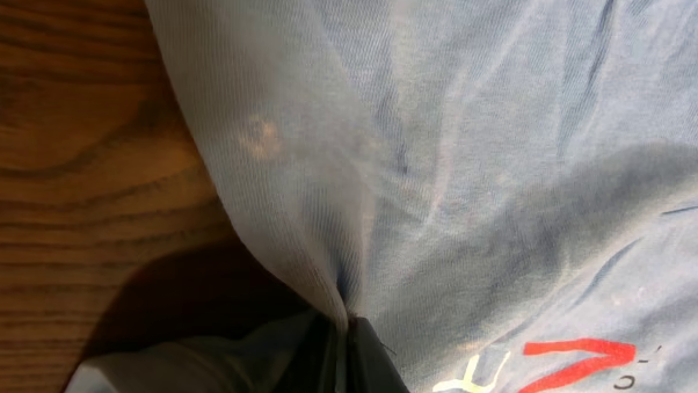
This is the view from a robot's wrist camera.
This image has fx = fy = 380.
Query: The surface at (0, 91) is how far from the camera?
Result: roughly 89 millimetres
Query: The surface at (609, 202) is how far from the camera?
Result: roughly 148 millimetres
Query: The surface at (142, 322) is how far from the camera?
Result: roughly 122 millimetres
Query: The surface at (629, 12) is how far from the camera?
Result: roughly 119 millimetres
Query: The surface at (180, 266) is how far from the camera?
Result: roughly 118 millimetres
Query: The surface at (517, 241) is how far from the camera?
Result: roughly 146 millimetres
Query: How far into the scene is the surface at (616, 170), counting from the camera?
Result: roughly 145 millimetres
